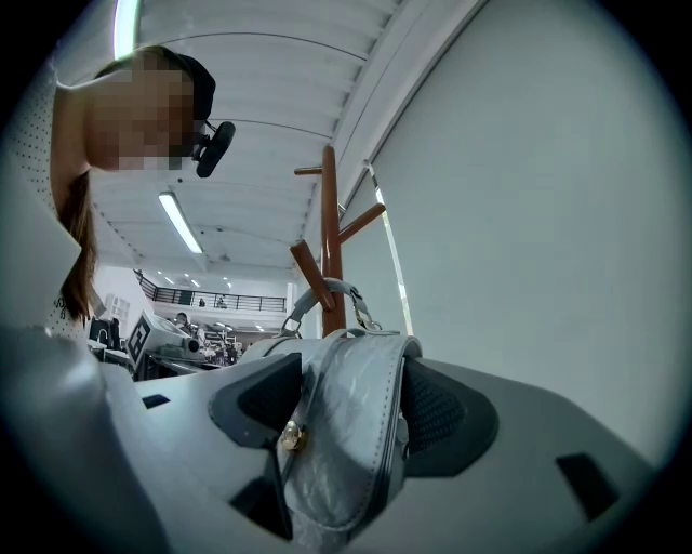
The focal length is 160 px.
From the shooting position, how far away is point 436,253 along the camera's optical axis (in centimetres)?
59.0

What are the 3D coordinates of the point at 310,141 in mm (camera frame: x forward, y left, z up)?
(1177, 314, 1163)

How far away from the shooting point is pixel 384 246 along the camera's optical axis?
920 millimetres

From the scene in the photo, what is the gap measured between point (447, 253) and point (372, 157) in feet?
3.171

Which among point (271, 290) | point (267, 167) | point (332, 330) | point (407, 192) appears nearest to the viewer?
point (332, 330)

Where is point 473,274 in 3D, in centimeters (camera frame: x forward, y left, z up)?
(44.7, -40.2, 0.1)

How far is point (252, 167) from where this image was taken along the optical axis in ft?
4.236

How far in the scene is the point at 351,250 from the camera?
1.328 meters

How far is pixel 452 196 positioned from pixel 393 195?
15.82 inches

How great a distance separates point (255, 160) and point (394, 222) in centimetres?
142.0

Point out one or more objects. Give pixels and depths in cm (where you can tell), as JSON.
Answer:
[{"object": "backpack", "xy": [347, 456]}, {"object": "rack", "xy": [331, 238], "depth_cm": 24.6}, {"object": "handle", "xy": [337, 285], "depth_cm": 16.4}]

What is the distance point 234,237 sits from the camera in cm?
209.3

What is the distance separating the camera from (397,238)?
813mm

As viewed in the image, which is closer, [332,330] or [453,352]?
[332,330]

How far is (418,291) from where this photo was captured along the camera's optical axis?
2.156ft

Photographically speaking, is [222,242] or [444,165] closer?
[444,165]

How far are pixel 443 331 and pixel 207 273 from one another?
11.846ft

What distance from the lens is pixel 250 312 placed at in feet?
13.920
